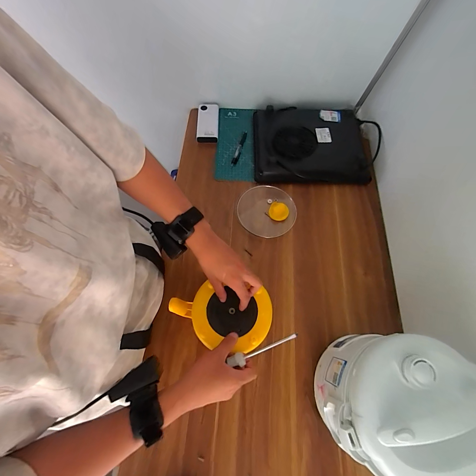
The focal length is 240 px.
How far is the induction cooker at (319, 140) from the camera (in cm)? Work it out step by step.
Edges: (254, 160), (372, 162)
Physical span across the line of sight ≈ 35.8 cm
Span in the image = √((372 − 254)² + (162 − 160)²) = 118 px
Distance = focal length × physical span / span in the image = 240 × 35.8 / 118 = 72.8 cm
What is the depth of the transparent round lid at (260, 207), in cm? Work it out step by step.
Edges: (236, 211), (297, 211)
Physical span across the line of sight ≈ 16.5 cm
Span in the image = 297 − 236 = 61 px
Distance = focal length × physical span / span in the image = 240 × 16.5 / 61 = 64.9 cm
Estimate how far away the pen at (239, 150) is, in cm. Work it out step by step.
Edges: (245, 131), (233, 165)
Physical span across the line of sight ≈ 11.3 cm
Span in the image = √((245 − 233)² + (165 − 131)²) = 36 px
Distance = focal length × physical span / span in the image = 240 × 11.3 / 36 = 75.3 cm
